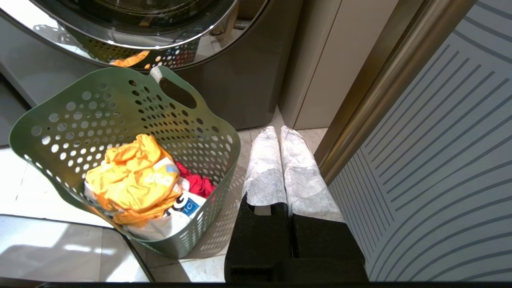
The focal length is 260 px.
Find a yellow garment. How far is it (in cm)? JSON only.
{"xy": [132, 183], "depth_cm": 63.3}
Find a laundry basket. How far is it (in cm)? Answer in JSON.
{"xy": [116, 106], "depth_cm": 64.6}
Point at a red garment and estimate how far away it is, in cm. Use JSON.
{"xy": [201, 186], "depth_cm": 67.6}
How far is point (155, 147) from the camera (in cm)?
70.8
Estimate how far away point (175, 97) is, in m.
0.586
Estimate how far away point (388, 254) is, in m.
0.328
